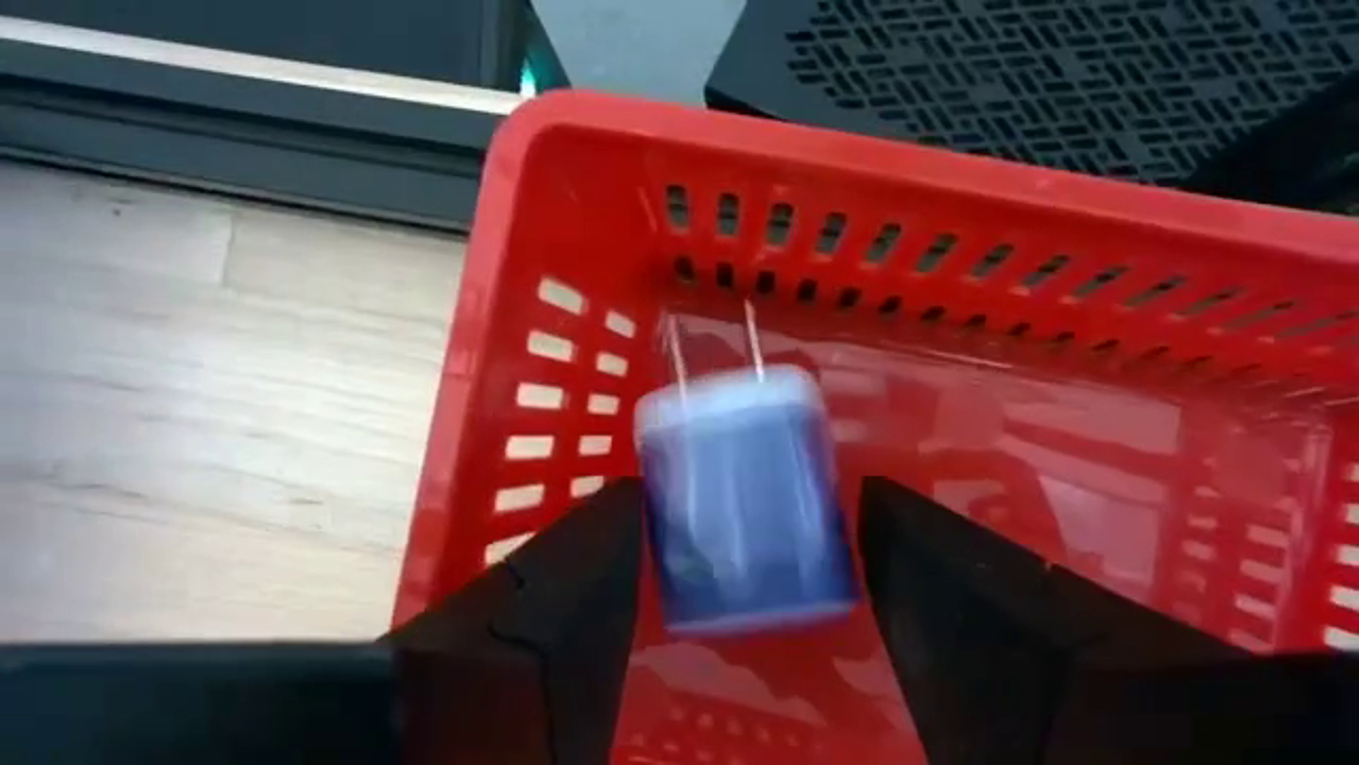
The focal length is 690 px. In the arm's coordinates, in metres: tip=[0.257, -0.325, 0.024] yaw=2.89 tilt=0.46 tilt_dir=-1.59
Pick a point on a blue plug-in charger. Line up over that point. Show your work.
Blue plug-in charger: at (746, 498)
Going straight down, the gripper lands at: (748, 501)
Error right in the image ~ 0.001 m
Error up in the image ~ 0.001 m
Image right, in the arm's axes = (cos(yaw), sin(yaw)) = (cos(2.89), sin(2.89)) = (-0.969, 0.249)
Image up, in the arm's axes = (-sin(yaw), cos(yaw)) = (-0.249, -0.969)
Move = error right * image right + error up * image up = 0.001 * (-0.969, 0.249) + 0.001 * (-0.249, -0.969) = (-0.001, -0.001) m
New position = tip + move = (0.257, -0.325) + (-0.001, -0.001) = (0.256, -0.326) m
Length of the move = sqrt((-0.001)**2 + (-0.001)**2) = 0.001 m
Lined up before the move (within 0.02 m)? 0.001 < 0.02, so yes
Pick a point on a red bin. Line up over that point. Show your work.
Red bin: at (1190, 317)
Going straight down, the gripper lands at: (748, 501)
Error right in the image ~ 0.063 m
Error up in the image ~ 0.027 m
Image right, in the arm's axes = (cos(yaw), sin(yaw)) = (cos(2.89), sin(2.89)) = (-0.969, 0.249)
Image up, in the arm's axes = (-sin(yaw), cos(yaw)) = (-0.249, -0.969)
Move = error right * image right + error up * image up = 0.063 * (-0.969, 0.249) + 0.027 * (-0.249, -0.969) = (-0.068, -0.010) m
New position = tip + move = (0.257, -0.325) + (-0.068, -0.010) = (0.189, -0.335) m
Length of the move = sqrt((-0.068)**2 + (-0.010)**2) = 0.069 m
Lined up before the move (within 0.02 m)? 0.069 >= 0.02, so no
